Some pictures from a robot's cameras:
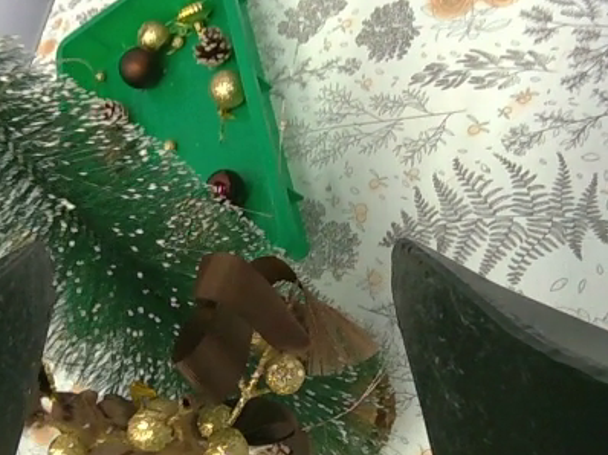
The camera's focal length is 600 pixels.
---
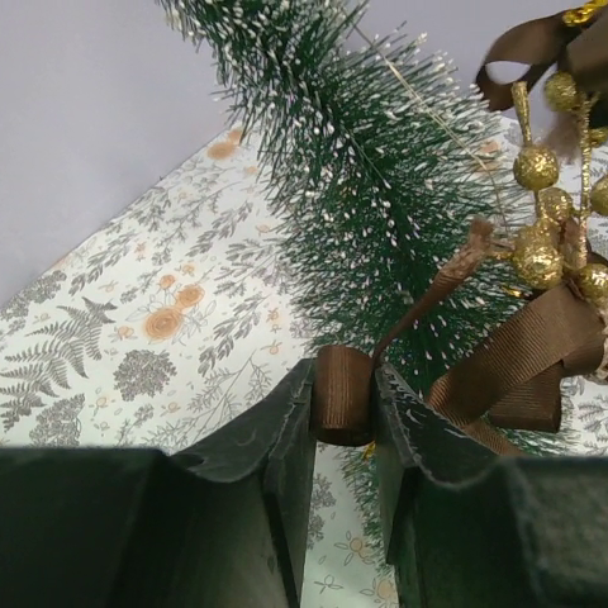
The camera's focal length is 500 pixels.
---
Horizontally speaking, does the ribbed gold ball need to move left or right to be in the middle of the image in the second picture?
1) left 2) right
1
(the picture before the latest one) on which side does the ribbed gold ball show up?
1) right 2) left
2
